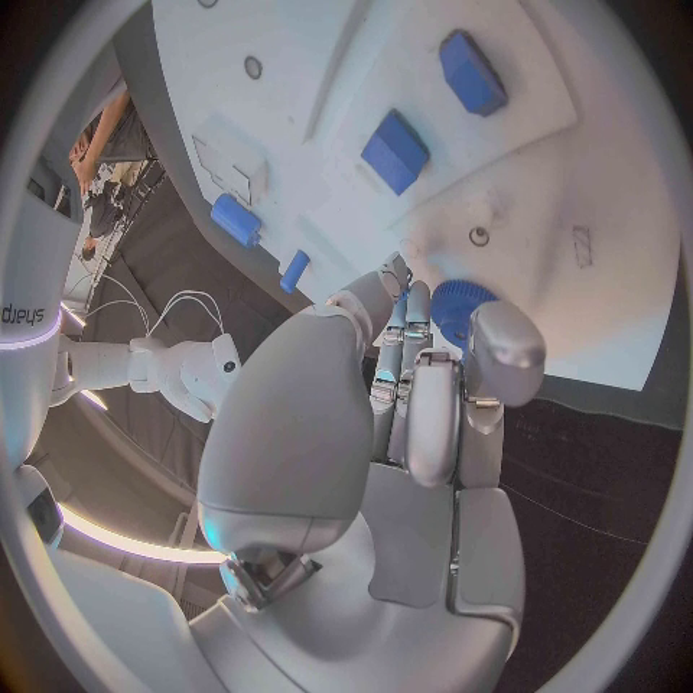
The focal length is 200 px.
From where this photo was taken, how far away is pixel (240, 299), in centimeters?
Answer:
Around 116.0 cm
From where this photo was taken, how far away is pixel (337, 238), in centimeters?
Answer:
Around 16.3 cm
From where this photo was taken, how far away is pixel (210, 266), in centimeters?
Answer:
Around 110.4 cm
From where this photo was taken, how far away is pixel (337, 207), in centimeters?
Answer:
Around 12.9 cm
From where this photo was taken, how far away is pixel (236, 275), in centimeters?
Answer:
Around 115.5 cm
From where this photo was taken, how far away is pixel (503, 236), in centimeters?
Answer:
Around 7.4 cm
